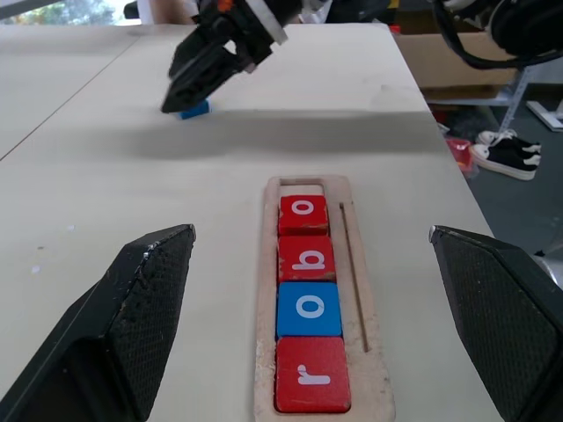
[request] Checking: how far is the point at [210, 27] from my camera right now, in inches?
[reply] 10.5 inches
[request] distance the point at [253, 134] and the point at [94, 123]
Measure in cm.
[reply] 15.8 centimetres
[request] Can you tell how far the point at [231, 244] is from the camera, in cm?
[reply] 21.7 centimetres
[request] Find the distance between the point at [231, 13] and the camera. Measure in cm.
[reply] 25.7 centimetres
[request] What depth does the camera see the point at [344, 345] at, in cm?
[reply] 16.2 centimetres
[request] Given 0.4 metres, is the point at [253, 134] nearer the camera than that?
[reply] yes
